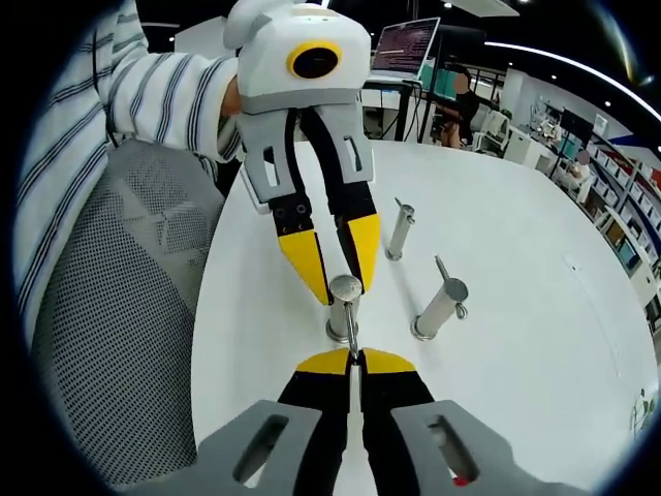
* **closest to lens, the spot at pixel (296,231) or the spot at pixel (169,154):** the spot at pixel (296,231)
* **estimated depth of the spot at pixel (530,282):** 21.9 centimeters
* **deeper of the spot at pixel (277,161) and the spot at pixel (182,212):** the spot at pixel (182,212)
* **depth at the spot at pixel (417,285):** 21.1 centimeters
* **the spot at pixel (411,283) depth from viewpoint:** 21.2 centimeters
